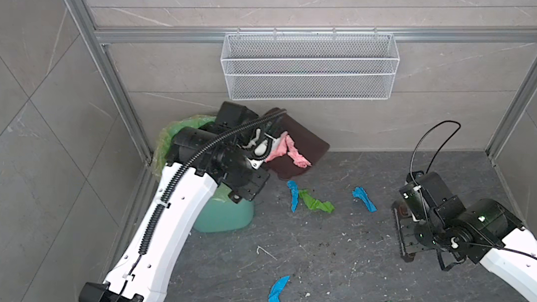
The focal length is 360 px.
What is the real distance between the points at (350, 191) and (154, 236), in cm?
74.3
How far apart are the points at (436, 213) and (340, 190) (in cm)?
59.5
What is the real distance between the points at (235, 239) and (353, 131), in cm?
52.8
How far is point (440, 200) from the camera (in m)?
0.556
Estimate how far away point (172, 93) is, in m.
1.093
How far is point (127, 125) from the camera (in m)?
1.138
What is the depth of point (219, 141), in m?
0.485
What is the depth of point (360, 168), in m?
1.197
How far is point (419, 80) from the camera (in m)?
1.052
